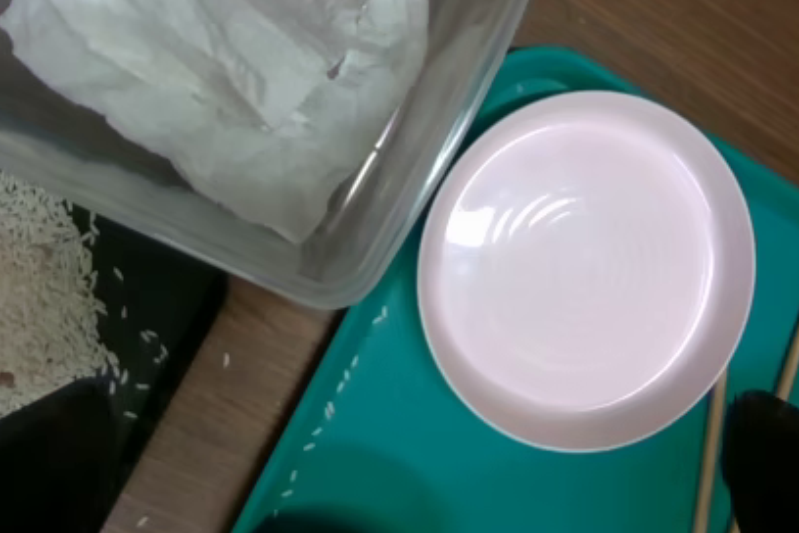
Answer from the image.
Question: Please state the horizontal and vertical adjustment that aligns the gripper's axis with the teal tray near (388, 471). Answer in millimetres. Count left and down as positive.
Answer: (+18, +207)

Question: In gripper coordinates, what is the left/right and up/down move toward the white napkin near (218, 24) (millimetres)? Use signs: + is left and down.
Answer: (+80, -21)

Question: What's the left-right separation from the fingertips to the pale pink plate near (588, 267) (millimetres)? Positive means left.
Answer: -90

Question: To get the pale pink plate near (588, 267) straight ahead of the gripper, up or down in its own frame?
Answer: down

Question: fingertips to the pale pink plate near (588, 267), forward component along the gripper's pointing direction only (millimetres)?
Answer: 222

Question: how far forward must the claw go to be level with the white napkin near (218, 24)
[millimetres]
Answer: 182

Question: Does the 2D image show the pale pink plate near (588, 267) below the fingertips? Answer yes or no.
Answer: no

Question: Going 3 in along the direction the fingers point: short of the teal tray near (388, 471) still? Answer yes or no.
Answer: yes

